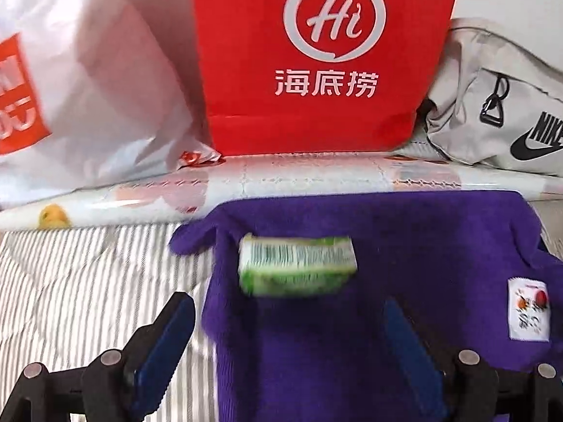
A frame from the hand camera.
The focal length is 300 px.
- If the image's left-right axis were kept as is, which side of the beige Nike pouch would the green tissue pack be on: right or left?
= left
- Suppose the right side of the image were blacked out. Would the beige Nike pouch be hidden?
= yes
